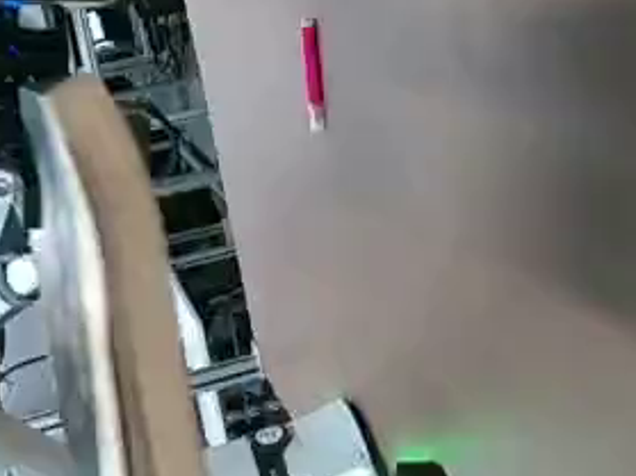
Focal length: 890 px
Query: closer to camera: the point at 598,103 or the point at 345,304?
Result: point at 598,103
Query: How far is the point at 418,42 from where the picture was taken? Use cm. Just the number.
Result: 70.8
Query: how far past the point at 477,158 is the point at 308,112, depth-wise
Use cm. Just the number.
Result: 33.1
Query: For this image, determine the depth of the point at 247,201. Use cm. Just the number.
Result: 150.0
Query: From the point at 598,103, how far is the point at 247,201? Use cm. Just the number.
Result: 102.5
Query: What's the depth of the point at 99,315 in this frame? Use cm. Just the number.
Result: 19.6
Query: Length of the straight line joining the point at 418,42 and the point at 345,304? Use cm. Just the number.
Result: 45.8
